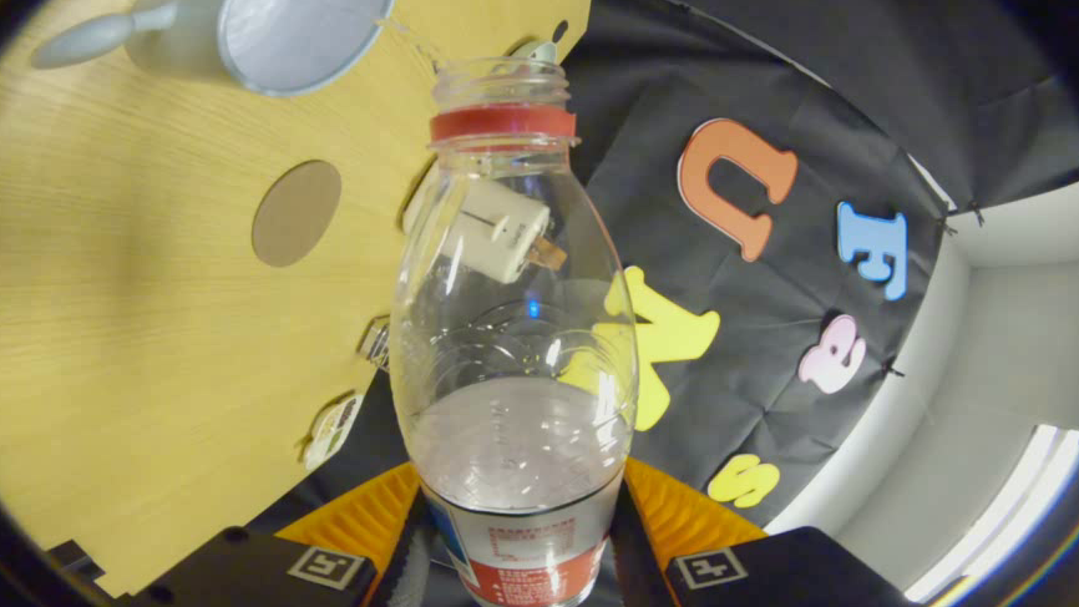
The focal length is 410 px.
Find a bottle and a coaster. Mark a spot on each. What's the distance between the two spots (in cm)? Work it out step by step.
Bottle: at (513, 335), depth: about 8.6 cm
Coaster: at (297, 213), depth: about 32.8 cm
Offset in the image plane: about 22.8 cm
Depth offset = 32.8 - 8.6 = 24.2 cm
Distance = sqrt(offset in the image plane^2 + depth offset^2) = sqrt(22.8^2 + 24.2^2) = 33.2 cm
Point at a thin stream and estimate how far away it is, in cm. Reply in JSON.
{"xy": [411, 39], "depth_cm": 30.4}
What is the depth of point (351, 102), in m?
0.30
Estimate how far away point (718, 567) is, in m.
0.06
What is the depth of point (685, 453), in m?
0.97
